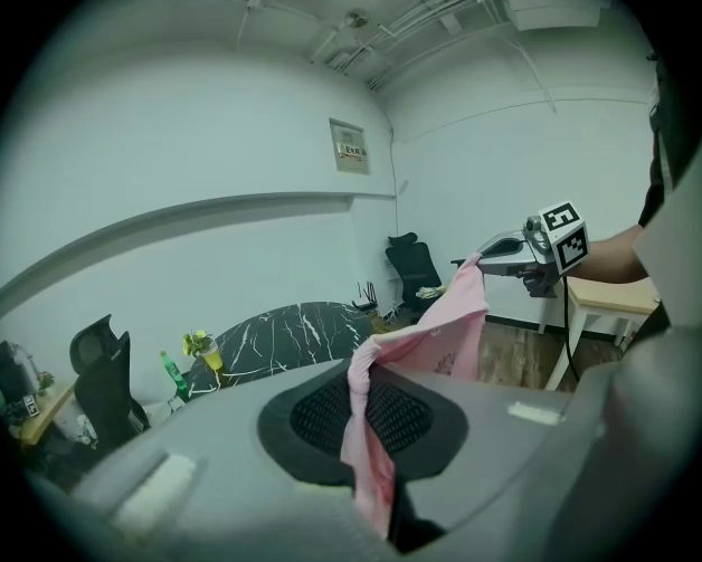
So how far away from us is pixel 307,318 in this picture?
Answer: 0.833 m, roughly.
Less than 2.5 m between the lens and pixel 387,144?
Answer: yes
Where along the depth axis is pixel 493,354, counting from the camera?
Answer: 1.109 m or so.
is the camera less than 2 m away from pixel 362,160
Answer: yes
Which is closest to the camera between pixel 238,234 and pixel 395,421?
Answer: Closer: pixel 395,421
